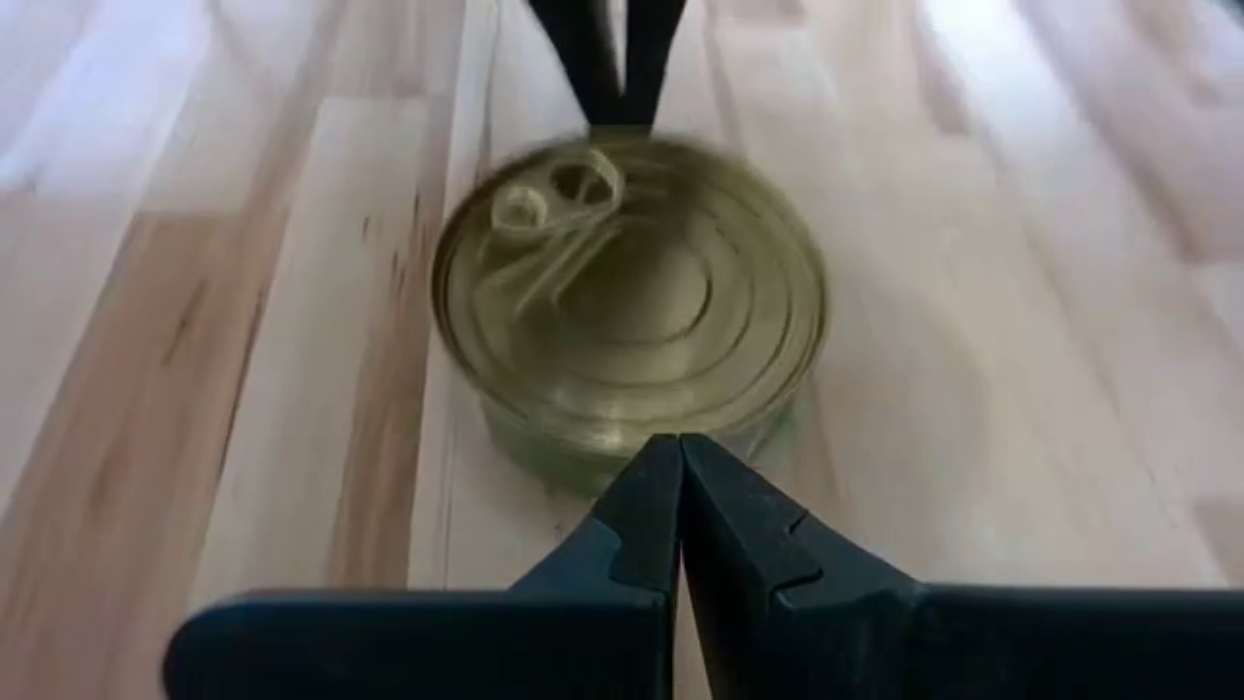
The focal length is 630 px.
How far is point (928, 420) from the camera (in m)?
0.157
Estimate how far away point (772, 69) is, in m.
0.228
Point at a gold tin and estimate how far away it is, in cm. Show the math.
Pixel: (632, 300)
Endpoints: (447, 344), (822, 264)
Size in pixels = sqrt((822 - 447)**2 + (344 - 264)**2) = 383 px
True size ~ 9.1 cm
Distance from the camera = focal length * true size / size in pixels = 630 * 9.1 / 383 = 15.0 cm
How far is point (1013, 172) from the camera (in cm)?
20.5
